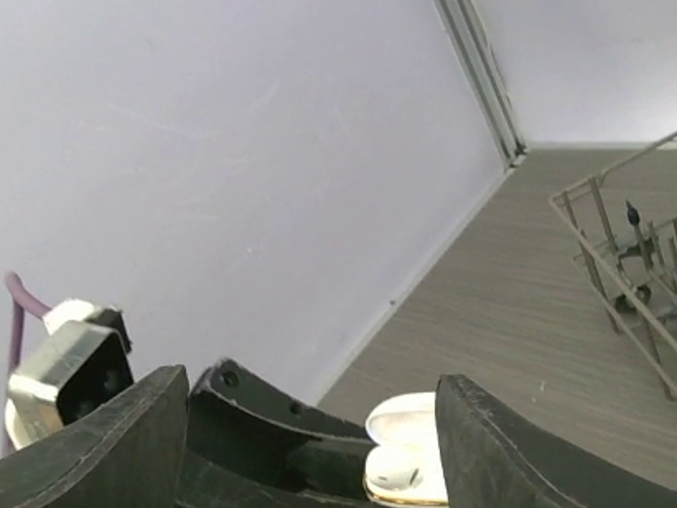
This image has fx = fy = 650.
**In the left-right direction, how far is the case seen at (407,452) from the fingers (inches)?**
Right: 1.3 inches.

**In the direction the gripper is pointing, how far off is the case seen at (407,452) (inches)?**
Approximately 1.1 inches.

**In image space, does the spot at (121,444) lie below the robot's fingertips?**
Yes.

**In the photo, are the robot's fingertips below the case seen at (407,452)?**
No.

